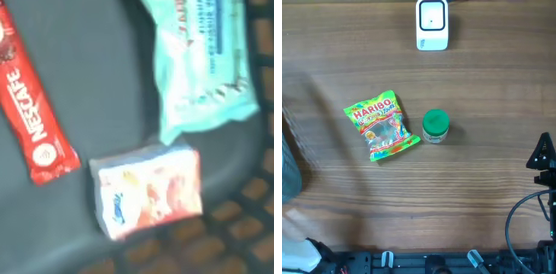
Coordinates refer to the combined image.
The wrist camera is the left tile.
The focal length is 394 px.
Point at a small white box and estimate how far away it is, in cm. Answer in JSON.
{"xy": [148, 191], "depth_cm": 27.5}
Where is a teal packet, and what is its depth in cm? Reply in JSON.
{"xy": [199, 31], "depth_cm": 26.4}
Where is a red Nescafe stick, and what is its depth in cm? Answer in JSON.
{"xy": [0, 57], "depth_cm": 24.5}
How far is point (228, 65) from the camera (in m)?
0.279
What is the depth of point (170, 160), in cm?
27.6
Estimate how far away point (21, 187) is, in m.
0.271
